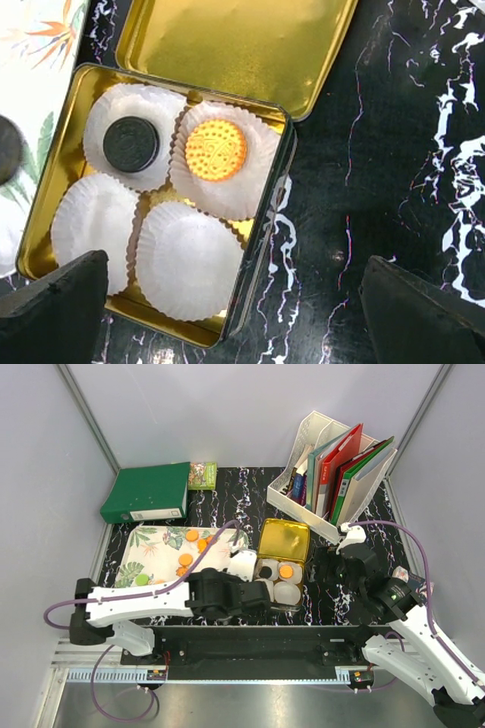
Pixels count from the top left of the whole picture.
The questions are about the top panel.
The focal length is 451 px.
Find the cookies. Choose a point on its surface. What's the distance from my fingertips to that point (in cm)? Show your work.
Where the fingertips would meet: at (229, 265), depth ~ 14.9 cm
Cookies: at (215, 150), depth ~ 34.0 cm
Forward = object depth - fingertip depth = 34.0 - 14.9 = 19.1 cm
Right of the fingertips ~ -1.3 cm
Down from the fingertips ~ -6.2 cm
Total distance = sqrt(forward**2 + right**2 + down**2) = sqrt(19.1**2 + (-1.3)**2 + (-6.2)**2) = 20.1 cm
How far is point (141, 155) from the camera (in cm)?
35.6
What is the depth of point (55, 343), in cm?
10.9
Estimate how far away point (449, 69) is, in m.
0.321
